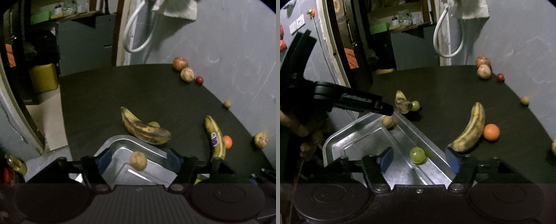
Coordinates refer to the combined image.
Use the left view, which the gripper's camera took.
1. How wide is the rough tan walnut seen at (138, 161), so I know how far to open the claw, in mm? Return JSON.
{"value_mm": 29}
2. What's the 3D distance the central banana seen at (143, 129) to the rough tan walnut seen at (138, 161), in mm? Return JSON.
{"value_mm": 52}
